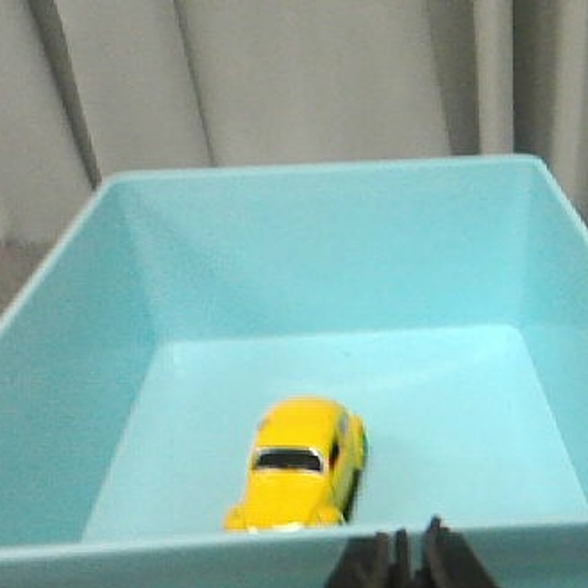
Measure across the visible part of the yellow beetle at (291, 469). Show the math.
True span ≈ 4.7 cm
Endpoints: (250, 454), (353, 492)
Span in pixels = √((353 - 250)² + (492 - 454)²) = 110 px
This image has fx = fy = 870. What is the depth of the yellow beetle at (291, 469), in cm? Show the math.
Distance = focal length · true span / span in pixels = 870 · 4.7 / 110 = 37.2 cm
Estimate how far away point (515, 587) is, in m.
0.23
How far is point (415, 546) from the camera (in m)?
0.22
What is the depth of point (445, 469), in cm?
41.0
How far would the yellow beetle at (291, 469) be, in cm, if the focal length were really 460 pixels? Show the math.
Distance = focal length · true span / span in pixels = 460 · 4.7 / 110 = 19.7 cm
